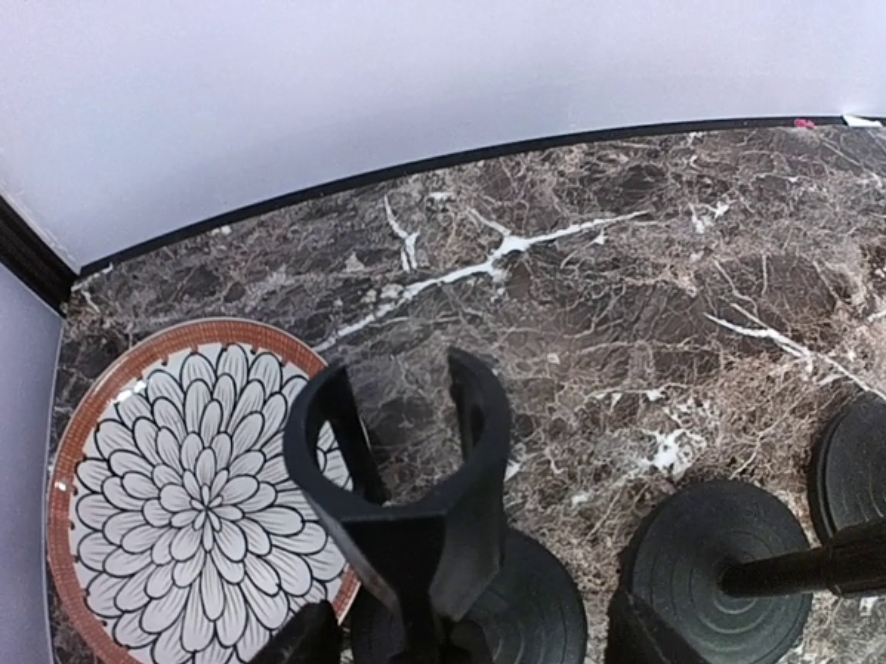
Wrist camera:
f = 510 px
Suppose the photo fades out column by column, beginning on the right. Is the stand at (876, 466) gone before the middle of the picture?
Options: yes | no
yes
Would a person facing the camera need to reach to their right to get the stand at (876, 466)?
Options: yes | no
no
